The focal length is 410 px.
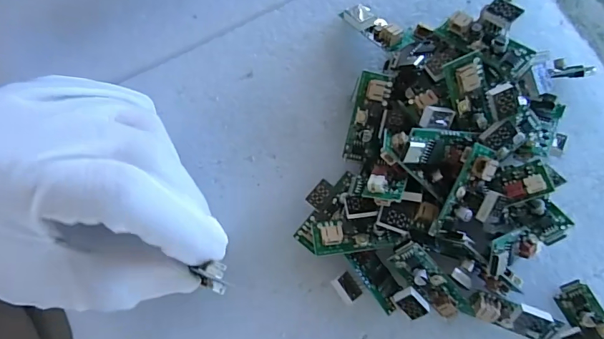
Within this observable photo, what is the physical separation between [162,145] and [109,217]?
3.7cm

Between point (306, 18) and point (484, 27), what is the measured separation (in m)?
0.083

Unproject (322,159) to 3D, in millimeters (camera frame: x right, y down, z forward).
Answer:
(10, -5, 192)

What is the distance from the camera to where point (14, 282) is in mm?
151

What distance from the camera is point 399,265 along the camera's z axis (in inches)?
6.44

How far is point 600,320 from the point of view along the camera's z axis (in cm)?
16.9

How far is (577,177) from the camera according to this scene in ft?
0.612

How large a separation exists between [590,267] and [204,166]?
0.583ft

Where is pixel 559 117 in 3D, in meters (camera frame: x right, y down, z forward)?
(0.117, -0.024, 0.186)

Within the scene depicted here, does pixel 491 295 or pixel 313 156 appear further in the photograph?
pixel 313 156

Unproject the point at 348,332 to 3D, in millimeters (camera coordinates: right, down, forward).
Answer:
(20, 69, 173)

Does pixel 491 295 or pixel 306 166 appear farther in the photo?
pixel 306 166

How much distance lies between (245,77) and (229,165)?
44mm

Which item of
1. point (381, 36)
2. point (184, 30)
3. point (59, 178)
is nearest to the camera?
point (59, 178)

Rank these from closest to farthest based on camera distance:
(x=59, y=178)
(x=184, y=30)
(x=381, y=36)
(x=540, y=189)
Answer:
(x=59, y=178), (x=540, y=189), (x=381, y=36), (x=184, y=30)

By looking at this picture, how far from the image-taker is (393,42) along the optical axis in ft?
0.588

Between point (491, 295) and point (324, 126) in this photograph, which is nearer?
point (491, 295)

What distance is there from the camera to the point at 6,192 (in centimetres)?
12.7

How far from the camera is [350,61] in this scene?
198mm

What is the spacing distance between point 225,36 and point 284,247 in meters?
0.107

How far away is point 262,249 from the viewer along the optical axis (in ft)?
0.596

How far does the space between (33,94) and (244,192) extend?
0.089 m

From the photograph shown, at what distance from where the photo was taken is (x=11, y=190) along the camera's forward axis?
127 millimetres
